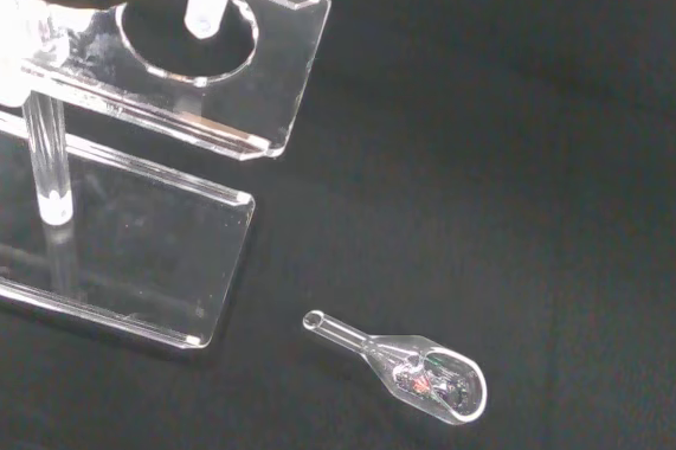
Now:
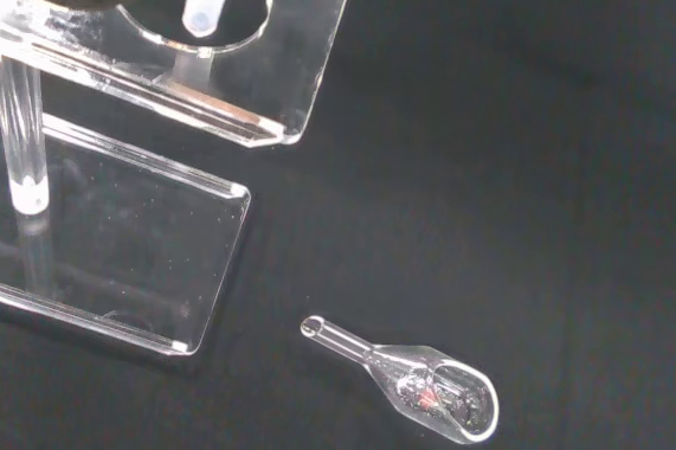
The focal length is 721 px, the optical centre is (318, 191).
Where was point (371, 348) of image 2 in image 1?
[367, 339]
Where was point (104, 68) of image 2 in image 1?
[117, 98]
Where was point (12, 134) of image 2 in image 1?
[39, 153]
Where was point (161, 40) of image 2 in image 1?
[164, 73]
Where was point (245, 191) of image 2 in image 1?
[250, 198]
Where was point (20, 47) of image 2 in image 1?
[45, 82]
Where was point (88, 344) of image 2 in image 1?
[111, 340]
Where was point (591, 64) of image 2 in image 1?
[575, 70]
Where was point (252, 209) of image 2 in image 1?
[257, 214]
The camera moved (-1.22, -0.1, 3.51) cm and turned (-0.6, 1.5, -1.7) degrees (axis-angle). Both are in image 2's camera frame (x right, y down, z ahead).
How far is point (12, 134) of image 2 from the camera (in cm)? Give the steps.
In image 1: (39, 153)
Lens distortion: small
Corrected for the turn = (39, 153) rotated by (0.6, -1.5, 1.7) degrees = (18, 136)
Shift in x = 18 - 12 = 6 px, too small to triangulate
Depth: about 29.3 cm
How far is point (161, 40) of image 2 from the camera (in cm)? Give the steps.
In image 1: (164, 73)
Lens distortion: small
Corrected for the turn = (164, 73) rotated by (0.6, -1.5, 1.7) degrees = (148, 60)
Shift in y = 60 - 40 = 20 px
Pixels from centre = 60 - 191 = -131 px
Depth = (focal length * move down - pixels from centre * move ahead) / shift = (721 * (-0.1) - (-131) * 3.51) / 20 = (-72.1 - (-459.81)) / 20 = 387.71 / 20 = 19.4 cm
